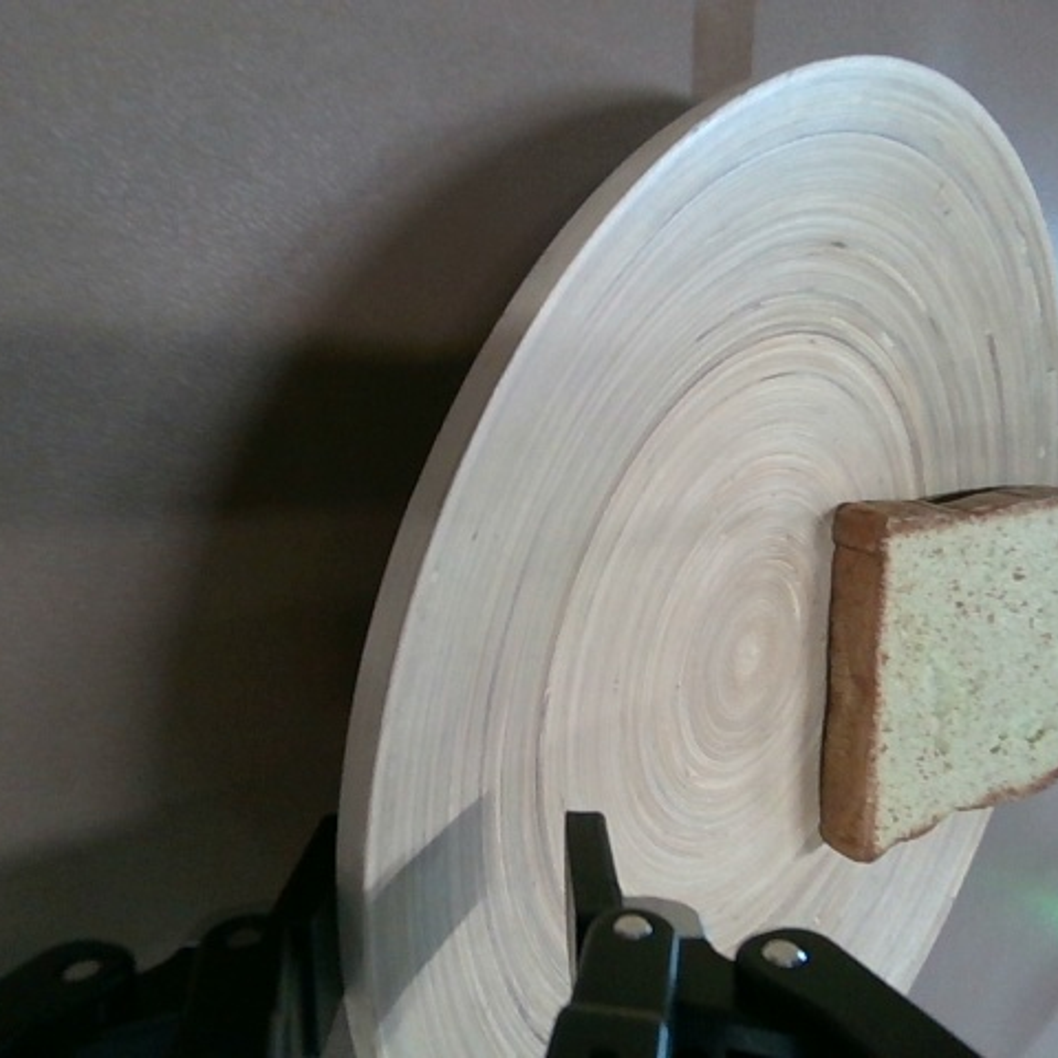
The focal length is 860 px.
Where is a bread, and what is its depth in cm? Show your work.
Location: (986, 622)
Endpoints: (978, 805), (995, 490)
Apparent size = √((995 - 978)² + (805 - 490)²) = 315 px
Real size ≈ 10.8 cm
Depth = focal length × real size / apparent size = 860 × 10.8 / 315 = 29.5 cm
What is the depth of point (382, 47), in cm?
14.9
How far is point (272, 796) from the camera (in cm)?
16.5
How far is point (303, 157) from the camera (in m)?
0.14
